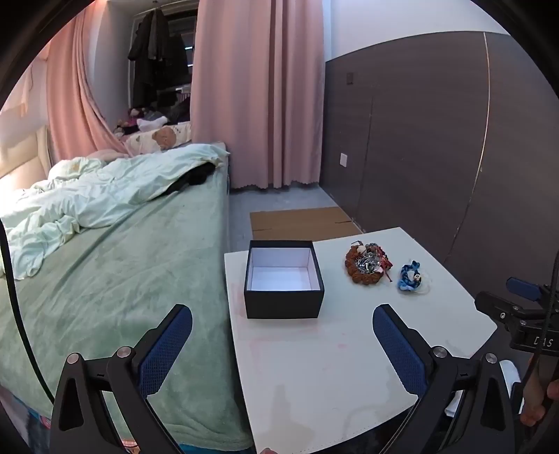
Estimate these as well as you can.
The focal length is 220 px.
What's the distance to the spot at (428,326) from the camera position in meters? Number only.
0.265
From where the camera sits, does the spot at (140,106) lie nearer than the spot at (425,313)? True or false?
False
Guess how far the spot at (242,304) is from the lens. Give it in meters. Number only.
0.314
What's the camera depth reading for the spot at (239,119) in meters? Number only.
1.418
